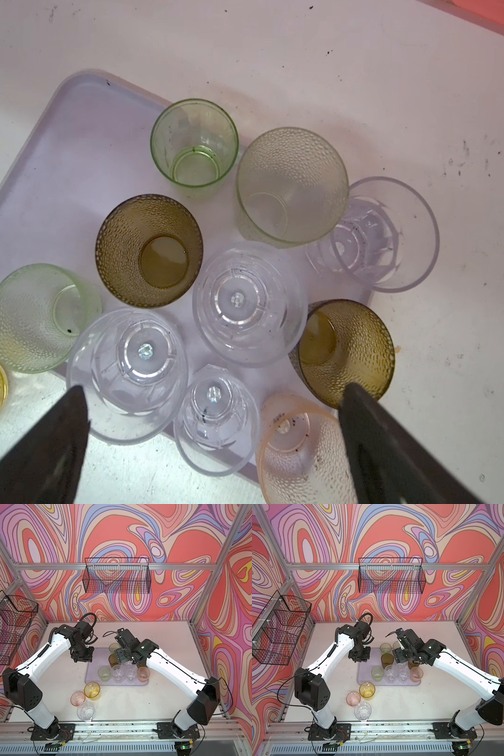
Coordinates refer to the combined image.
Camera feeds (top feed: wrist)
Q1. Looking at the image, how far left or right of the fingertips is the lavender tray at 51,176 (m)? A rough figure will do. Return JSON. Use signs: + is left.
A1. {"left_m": 0.17}

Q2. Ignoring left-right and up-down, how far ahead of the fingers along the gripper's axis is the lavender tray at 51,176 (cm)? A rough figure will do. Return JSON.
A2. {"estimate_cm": 26}

